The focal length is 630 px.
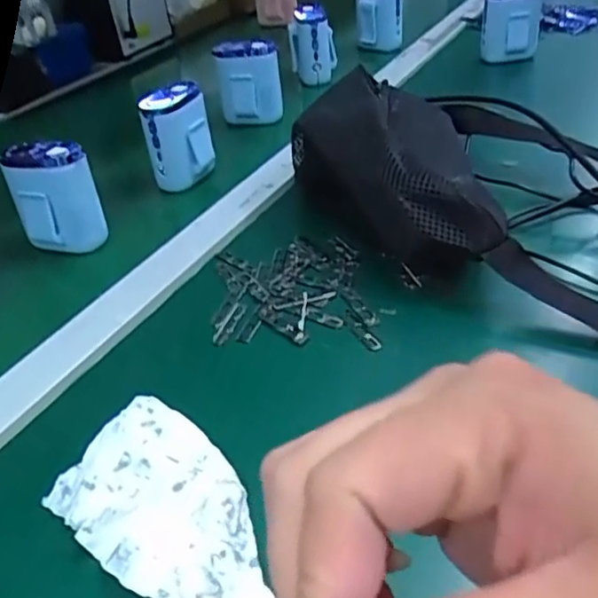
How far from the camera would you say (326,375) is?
0.38 m

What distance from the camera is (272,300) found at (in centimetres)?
43.3

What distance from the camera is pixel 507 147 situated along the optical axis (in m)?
0.54

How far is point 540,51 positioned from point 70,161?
2.371 feet

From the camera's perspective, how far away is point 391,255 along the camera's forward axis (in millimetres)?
442

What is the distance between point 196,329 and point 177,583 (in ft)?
0.60

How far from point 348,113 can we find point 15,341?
312mm

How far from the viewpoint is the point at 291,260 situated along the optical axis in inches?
18.53

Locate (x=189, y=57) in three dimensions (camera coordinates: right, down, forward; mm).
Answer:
(-181, -400, 1034)

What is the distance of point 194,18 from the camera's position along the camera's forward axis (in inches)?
42.60

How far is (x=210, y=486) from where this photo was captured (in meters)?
0.29

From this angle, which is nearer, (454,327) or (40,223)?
(454,327)

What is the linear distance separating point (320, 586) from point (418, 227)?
0.31m

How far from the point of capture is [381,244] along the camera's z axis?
1.464 feet

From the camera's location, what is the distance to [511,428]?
120mm

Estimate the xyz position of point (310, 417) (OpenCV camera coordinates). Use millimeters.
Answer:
(6, 66, 349)

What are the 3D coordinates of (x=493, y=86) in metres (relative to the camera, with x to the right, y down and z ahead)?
(0.271, -0.296, 0.870)

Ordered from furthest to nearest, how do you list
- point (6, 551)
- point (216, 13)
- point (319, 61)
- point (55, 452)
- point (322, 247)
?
point (216, 13), point (319, 61), point (322, 247), point (55, 452), point (6, 551)

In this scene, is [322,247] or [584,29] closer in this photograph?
[322,247]

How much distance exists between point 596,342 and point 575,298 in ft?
0.10

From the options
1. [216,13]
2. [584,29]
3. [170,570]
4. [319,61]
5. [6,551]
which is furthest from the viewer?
[216,13]

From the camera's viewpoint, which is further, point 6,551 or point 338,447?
point 6,551

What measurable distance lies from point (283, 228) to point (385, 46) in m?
0.51
